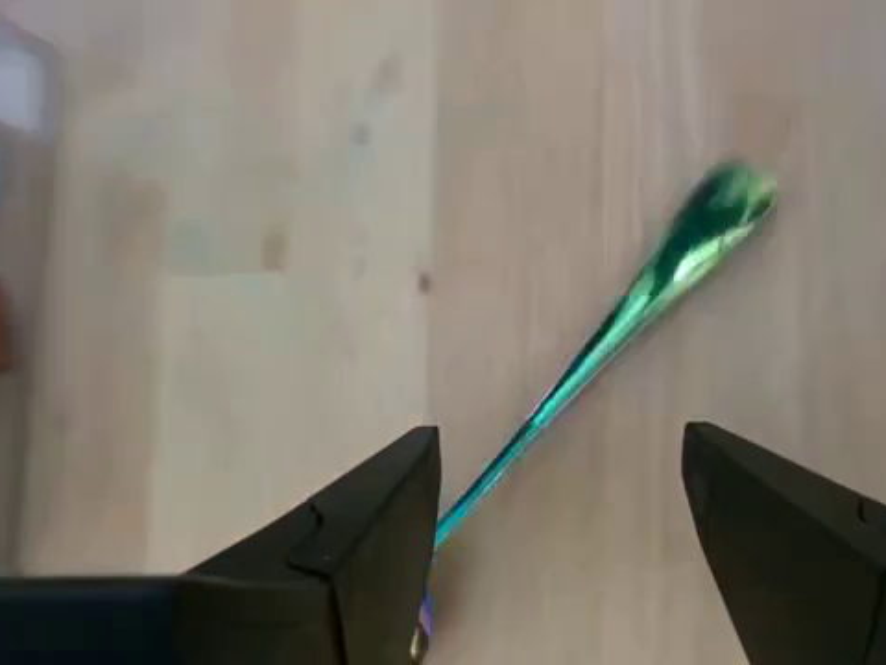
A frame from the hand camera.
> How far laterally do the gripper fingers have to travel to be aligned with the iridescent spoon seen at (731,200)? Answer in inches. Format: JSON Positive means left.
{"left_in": -1.8}
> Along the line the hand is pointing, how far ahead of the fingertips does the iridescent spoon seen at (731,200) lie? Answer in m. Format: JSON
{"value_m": 0.050}
